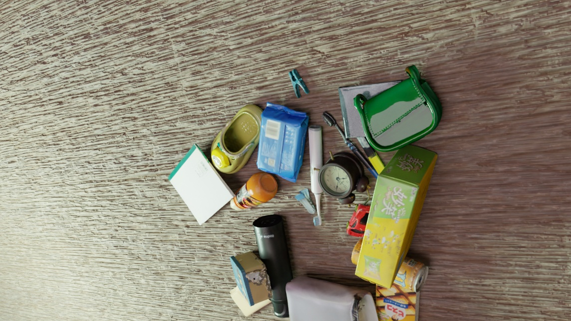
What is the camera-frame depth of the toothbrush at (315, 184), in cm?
94.7
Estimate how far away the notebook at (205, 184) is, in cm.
109.9
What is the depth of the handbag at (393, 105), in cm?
78.1
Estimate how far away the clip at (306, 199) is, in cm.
98.7
